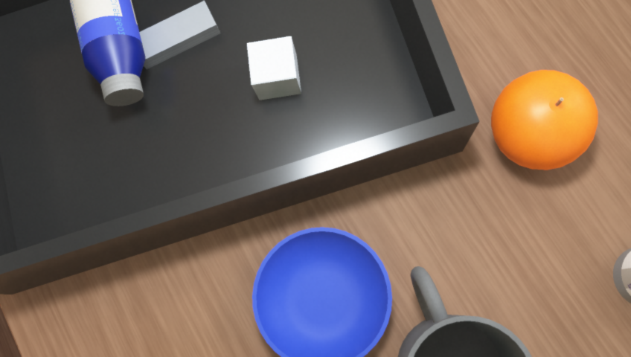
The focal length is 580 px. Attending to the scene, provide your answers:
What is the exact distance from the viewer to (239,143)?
475mm

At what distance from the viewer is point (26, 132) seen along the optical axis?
1.625ft

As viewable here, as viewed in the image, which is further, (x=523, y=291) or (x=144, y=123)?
(x=144, y=123)

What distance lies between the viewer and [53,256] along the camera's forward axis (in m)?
0.39

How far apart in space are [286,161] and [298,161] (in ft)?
0.25

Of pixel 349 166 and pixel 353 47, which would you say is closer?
pixel 349 166

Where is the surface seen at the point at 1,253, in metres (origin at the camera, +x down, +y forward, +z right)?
(0.059, 0.449, -0.244)

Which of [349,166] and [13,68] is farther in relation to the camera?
[13,68]

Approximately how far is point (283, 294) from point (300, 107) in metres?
0.15

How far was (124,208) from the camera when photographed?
472 millimetres

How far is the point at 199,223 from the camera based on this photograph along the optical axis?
42.5cm

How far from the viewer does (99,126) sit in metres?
0.49

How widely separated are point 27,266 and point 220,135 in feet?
0.57

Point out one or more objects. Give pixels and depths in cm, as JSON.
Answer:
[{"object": "bottle", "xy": [111, 47], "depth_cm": 43.9}, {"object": "cube", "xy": [274, 68], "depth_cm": 44.9}, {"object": "mug", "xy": [455, 333], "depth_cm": 42.5}, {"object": "block", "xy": [178, 34], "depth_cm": 48.5}]

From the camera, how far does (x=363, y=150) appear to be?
38.9cm

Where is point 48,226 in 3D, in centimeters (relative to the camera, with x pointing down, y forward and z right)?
(3.9, 47.4, -21.9)

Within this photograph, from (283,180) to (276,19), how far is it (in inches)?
6.87

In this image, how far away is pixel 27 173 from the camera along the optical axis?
0.49 m
